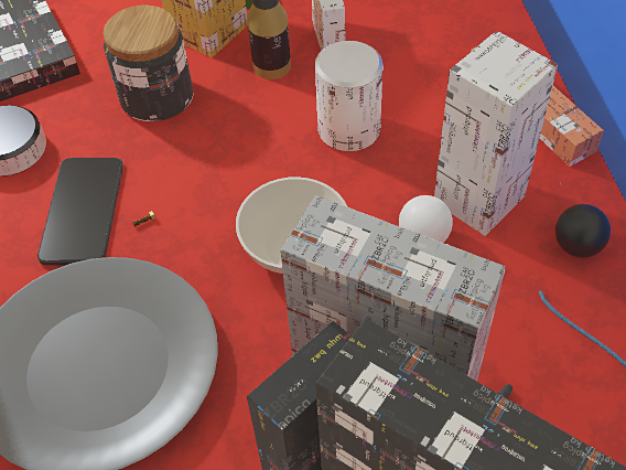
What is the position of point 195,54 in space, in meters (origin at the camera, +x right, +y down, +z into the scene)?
(-0.150, -0.230, 1.130)

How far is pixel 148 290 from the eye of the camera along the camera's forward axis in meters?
0.904

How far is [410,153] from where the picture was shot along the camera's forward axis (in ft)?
3.340

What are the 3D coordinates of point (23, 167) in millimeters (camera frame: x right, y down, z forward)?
(-327, -77, 1013)

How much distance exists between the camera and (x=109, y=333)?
0.885 m

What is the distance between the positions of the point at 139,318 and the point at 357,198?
27.2 cm

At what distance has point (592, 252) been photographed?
89.2cm

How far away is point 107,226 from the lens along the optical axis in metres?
0.960

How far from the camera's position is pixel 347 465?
2.003 ft

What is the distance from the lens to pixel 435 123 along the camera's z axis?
1.046 meters

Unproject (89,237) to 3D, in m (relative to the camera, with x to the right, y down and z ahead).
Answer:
(-0.238, 0.003, 0.952)

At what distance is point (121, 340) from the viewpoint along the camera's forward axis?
880mm

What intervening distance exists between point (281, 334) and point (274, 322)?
16 millimetres

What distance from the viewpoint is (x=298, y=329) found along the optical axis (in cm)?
76.6
